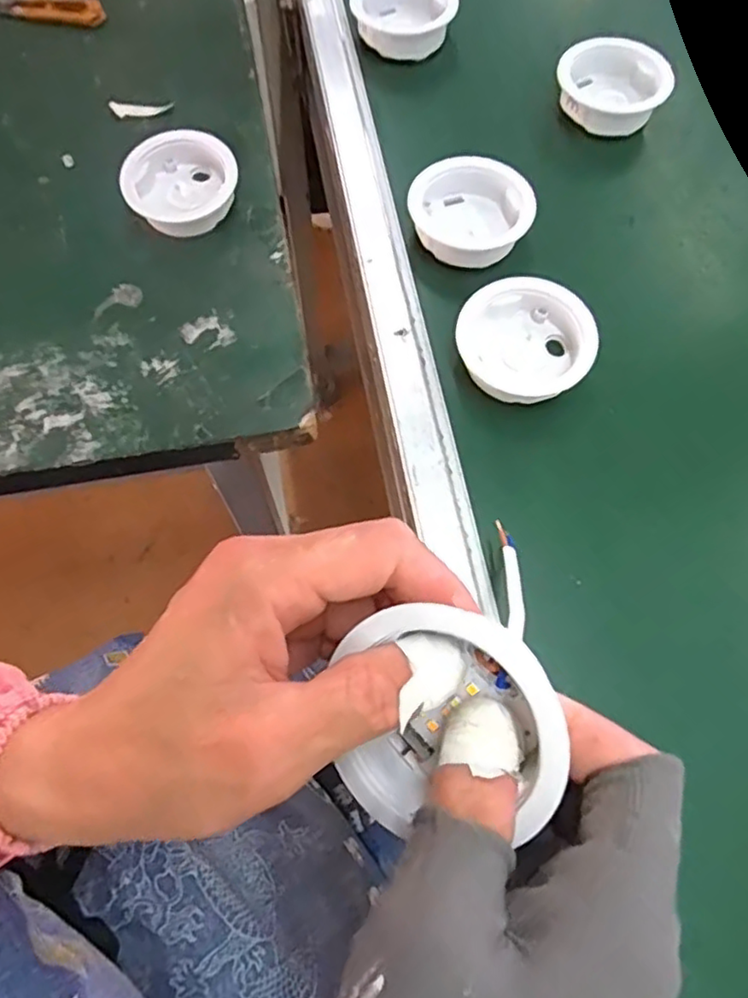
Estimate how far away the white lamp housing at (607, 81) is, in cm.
43.2
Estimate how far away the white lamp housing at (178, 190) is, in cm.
42.2
